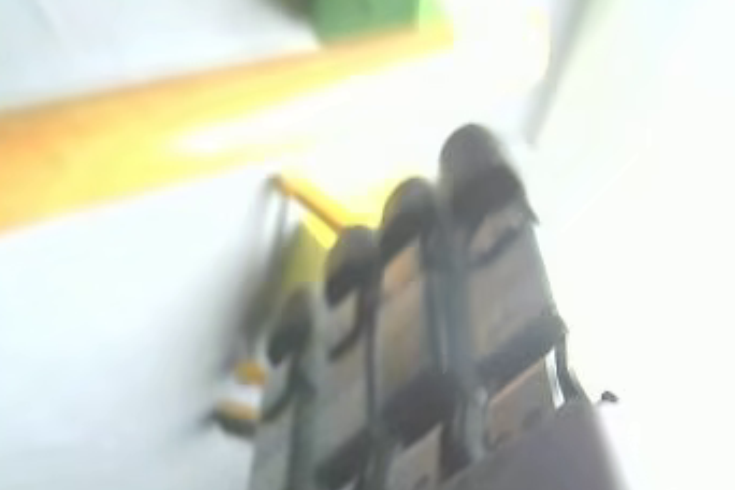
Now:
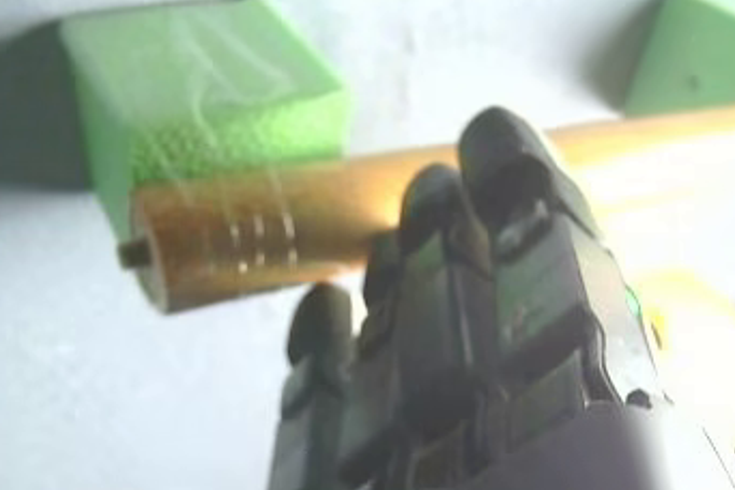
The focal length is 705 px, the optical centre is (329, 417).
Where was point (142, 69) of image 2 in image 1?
out of view
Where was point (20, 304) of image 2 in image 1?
out of view
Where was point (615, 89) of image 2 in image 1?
out of view
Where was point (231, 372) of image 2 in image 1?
out of view
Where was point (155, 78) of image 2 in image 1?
out of view
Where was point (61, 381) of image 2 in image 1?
out of view
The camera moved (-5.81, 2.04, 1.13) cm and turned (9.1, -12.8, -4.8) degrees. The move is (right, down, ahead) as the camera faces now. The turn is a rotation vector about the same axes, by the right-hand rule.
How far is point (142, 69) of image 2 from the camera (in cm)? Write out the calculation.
Same point in image 1: out of view, so can't triangulate
Depth by eye ≈ 18.1 cm
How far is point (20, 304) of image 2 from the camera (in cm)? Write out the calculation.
Same point in image 1: out of view, so can't triangulate
Depth by eye ≈ 25.9 cm
